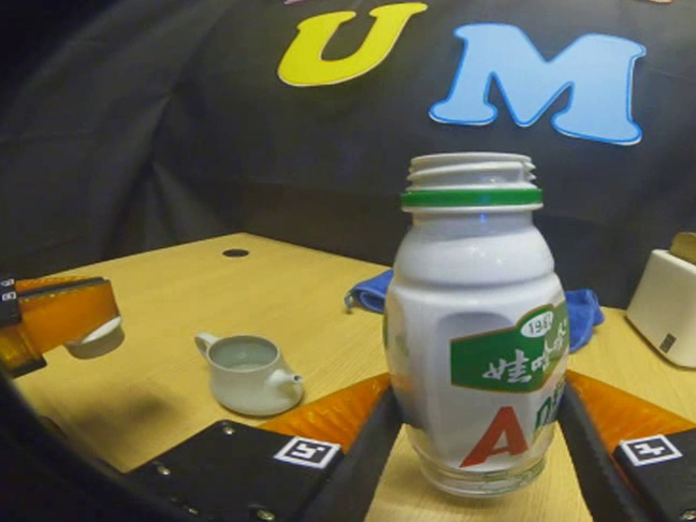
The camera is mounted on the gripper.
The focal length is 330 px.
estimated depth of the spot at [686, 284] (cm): 23
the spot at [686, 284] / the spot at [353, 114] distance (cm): 66
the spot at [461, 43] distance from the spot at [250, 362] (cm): 62
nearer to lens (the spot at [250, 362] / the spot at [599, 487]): spot at [599, 487]
